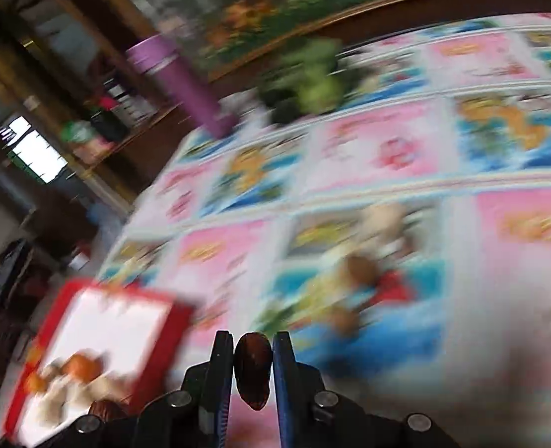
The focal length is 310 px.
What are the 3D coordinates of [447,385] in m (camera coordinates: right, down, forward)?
(0.083, 0.072, 0.112)

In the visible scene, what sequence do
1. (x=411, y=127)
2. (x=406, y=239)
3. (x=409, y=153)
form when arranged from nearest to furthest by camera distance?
(x=406, y=239) → (x=409, y=153) → (x=411, y=127)

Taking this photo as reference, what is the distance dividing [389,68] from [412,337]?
13.85 inches

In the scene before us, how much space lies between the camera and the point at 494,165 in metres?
0.177

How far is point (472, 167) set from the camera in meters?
0.187

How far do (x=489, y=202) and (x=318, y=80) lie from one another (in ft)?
0.775

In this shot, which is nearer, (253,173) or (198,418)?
(198,418)

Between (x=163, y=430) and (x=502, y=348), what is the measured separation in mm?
146

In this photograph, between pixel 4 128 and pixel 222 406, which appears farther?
pixel 4 128

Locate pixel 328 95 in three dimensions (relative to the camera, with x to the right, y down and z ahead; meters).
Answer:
(0.063, -0.150, 0.331)

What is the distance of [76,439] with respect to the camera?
47 mm

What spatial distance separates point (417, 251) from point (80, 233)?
3.771 metres

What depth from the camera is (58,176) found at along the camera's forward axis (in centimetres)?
394.0

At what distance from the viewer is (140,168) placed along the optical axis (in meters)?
1.632

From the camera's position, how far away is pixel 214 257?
27.7 cm

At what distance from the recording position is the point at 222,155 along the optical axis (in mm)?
435

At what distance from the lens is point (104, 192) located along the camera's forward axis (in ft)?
6.243

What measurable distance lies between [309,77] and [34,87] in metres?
2.077

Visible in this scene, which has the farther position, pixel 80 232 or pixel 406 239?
pixel 80 232

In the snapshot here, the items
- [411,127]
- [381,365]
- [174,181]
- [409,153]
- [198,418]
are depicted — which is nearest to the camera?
[198,418]

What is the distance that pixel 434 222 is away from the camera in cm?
17.8

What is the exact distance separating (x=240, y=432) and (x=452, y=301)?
14.0cm

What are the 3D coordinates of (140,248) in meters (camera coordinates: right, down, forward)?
(-0.178, 0.030, 0.377)
